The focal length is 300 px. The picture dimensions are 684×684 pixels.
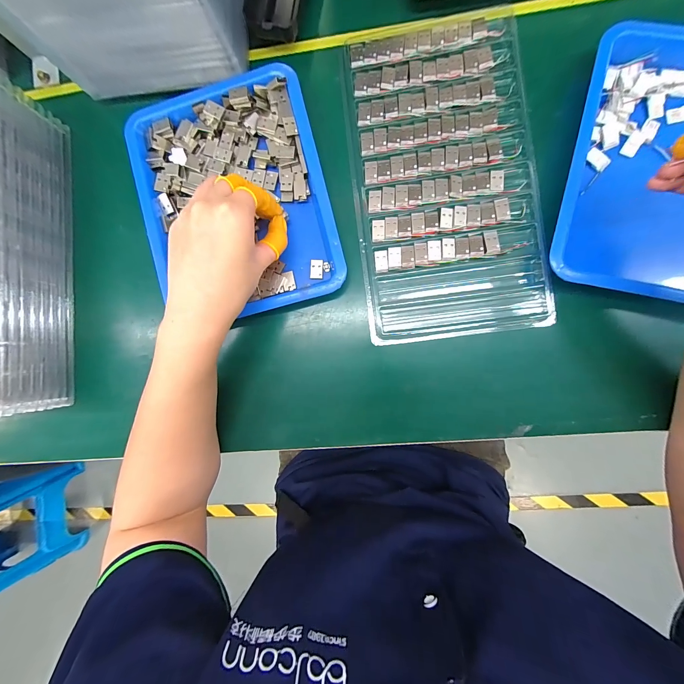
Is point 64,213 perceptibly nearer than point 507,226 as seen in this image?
No

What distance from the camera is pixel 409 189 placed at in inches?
10.81

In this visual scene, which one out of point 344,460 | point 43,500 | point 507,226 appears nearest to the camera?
point 507,226

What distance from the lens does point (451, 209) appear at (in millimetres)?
270

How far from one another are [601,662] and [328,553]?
0.622ft

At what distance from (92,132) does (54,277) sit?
177 millimetres

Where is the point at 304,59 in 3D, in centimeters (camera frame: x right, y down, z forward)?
(-3.8, -28.1, 29.3)

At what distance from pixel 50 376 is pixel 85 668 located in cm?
24.4

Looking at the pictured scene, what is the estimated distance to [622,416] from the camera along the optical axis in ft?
0.856

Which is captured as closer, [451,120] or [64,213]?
[451,120]

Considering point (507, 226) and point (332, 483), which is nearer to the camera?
point (507, 226)

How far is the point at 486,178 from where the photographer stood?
0.268 metres

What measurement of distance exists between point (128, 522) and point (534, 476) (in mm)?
1151

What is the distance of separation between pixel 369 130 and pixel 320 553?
1.294 ft

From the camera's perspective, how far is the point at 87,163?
32.9 cm

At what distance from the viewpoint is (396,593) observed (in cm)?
22.2

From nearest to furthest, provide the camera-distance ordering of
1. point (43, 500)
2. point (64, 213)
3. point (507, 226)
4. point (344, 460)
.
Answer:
1. point (507, 226)
2. point (64, 213)
3. point (344, 460)
4. point (43, 500)

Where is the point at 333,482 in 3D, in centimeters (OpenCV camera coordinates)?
(-1.2, 19.0, 39.8)

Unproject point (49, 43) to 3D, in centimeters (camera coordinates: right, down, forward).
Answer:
(-25.1, -25.6, 25.3)

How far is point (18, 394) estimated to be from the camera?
0.267 metres

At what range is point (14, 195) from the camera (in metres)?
0.266

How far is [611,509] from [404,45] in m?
1.287

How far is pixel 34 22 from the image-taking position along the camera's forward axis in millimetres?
241
